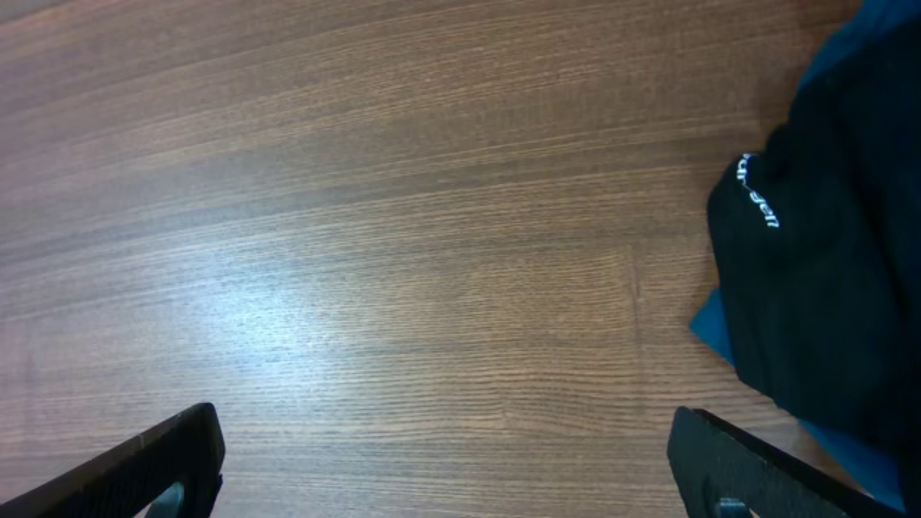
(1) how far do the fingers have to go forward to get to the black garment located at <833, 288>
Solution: 111 mm
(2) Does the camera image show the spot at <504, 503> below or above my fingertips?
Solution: Below
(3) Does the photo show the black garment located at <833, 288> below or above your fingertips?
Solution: Above
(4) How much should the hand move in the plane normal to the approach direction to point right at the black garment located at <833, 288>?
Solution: Right: 168 mm, then down: 27 mm
